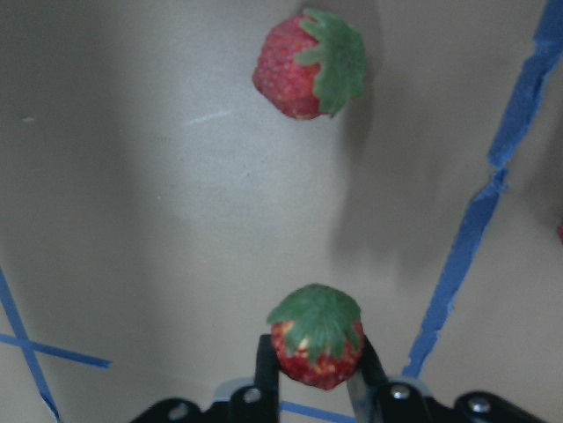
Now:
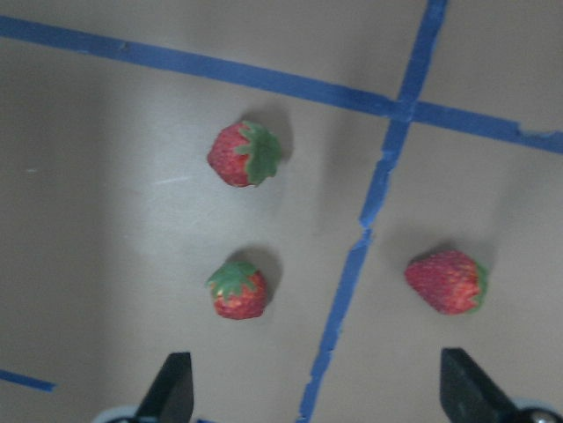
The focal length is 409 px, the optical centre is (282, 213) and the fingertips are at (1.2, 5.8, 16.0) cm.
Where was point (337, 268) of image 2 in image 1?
[450, 226]
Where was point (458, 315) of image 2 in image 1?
out of view
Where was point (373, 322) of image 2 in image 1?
[500, 296]
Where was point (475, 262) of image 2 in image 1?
out of view
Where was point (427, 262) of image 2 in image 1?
out of view
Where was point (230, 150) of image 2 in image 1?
[289, 59]
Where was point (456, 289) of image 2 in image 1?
out of view
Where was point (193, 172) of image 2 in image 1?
[234, 103]
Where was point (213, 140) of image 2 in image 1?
[259, 50]
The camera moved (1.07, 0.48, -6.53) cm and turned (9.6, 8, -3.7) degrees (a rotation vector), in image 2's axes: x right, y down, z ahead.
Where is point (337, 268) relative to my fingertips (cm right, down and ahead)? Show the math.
In image 1: (450, 226)
Lens distortion: small
Corrected for the turn = (450, 226) rotated by (-9.6, -8, 3.7) degrees = (386, 302)
Parallax in x = 386 − 337 = 49 px
Pixels from centre = 386 − 282 = 104 px
Depth = (focal length × move right − pixels from centre × move ahead) / parallax = (409 × 1.07 − 104 × (-6.53)) / 49 = (437.63 − (-679.12)) / 49 = 1116.75 / 49 = 22.8 cm
Right of the camera = (x − centre x) × depth / focal length = (337 − 282) × 22.8 / 409 = 3.1 cm
Down from the camera = (y − centre y) × depth / focal length = (268 − 213) × 22.8 / 409 = 3.1 cm
From the fingertips = (right, down, depth) − fingertips = (3.1, 3.1, 22.8) − (1.2, 5.8, 16.0) = (1.9, -2.7, 6.8) cm
Between the fingers? no
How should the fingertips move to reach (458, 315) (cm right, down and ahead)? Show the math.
In image 1: out of view, so can't triangulate
Estimated depth ≈ 23.2 cm
Right of the camera = (x − centre x) × depth / focal length = (458 − 282) × 23.2 / 409 = 10.0 cm
Down from the camera = (y − centre y) × depth / focal length = (315 − 213) × 23.2 / 409 = 5.8 cm
From the fingertips = (right, down, depth) − fingertips = (10.0, 5.8, 23.2) − (1.2, 5.8, 16.0) = (8.8, 0.0, 7.2) cm
Between the fingers? no
